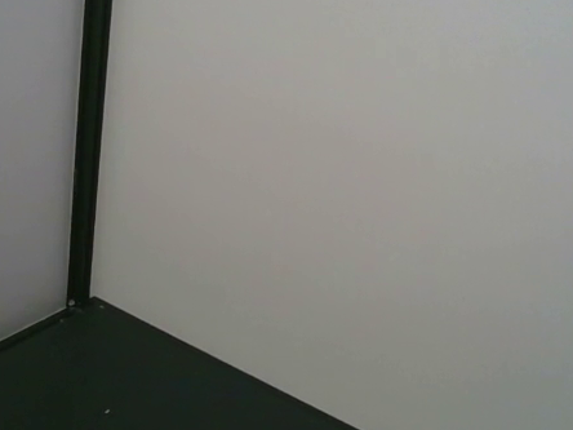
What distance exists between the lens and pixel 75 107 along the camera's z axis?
0.832 m

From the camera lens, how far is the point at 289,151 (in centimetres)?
73.1

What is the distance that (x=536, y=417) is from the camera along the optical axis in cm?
68.4

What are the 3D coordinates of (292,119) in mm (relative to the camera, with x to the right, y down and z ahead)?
(4, -120, 719)

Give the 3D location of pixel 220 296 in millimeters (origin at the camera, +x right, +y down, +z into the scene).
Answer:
(-101, 122, 831)

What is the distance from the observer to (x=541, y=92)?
605mm

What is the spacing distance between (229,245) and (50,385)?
309mm

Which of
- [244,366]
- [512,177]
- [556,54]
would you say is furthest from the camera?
[244,366]

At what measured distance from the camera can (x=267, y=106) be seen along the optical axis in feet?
2.388

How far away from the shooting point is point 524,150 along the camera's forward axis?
624 mm

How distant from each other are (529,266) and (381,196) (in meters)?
0.173

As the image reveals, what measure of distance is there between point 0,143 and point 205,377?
0.439 m

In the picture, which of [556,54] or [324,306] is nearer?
[556,54]

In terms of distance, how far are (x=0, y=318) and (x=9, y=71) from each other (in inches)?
15.01

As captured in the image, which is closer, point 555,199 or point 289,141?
point 555,199

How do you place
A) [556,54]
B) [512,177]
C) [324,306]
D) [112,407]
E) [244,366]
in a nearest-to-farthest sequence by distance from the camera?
1. [556,54]
2. [512,177]
3. [112,407]
4. [324,306]
5. [244,366]

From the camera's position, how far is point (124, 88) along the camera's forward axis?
0.819 m

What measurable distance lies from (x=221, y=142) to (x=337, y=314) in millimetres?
279

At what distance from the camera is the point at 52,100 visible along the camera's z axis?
2.568 feet

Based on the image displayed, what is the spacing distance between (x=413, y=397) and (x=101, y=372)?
41.7 centimetres

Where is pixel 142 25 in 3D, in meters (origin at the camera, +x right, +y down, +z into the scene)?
(-0.206, -0.271, 0.780)

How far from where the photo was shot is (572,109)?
0.598m
